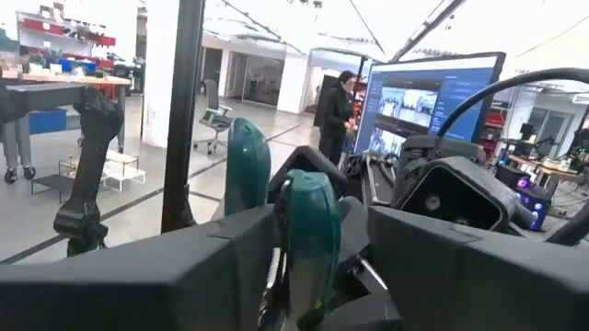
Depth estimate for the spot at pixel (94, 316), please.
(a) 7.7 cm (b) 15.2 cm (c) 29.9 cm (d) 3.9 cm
(d)
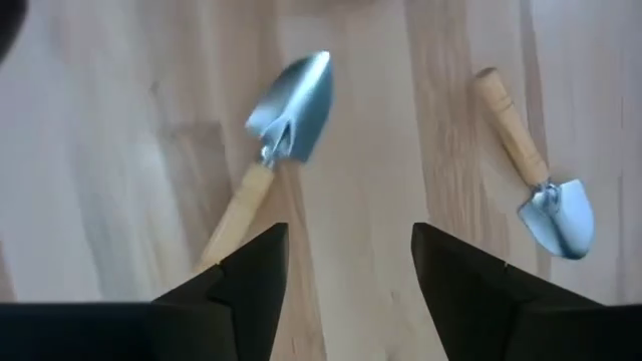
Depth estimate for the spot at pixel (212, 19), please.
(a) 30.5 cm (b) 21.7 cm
(b)
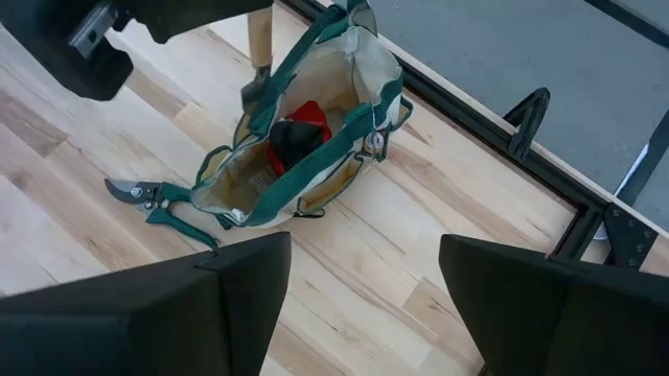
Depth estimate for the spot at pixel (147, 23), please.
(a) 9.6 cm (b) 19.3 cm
(b)
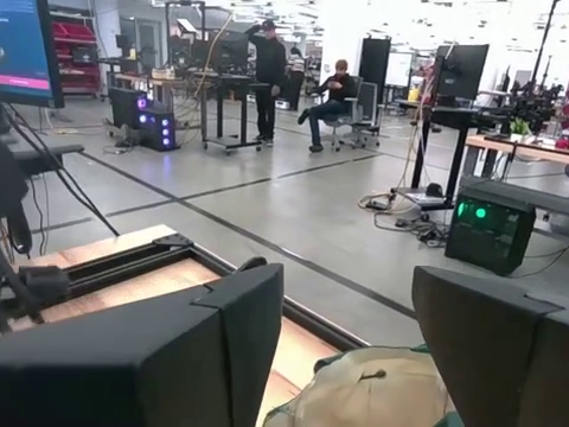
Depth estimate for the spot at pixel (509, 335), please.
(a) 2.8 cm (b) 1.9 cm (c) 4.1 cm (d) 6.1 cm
(d)
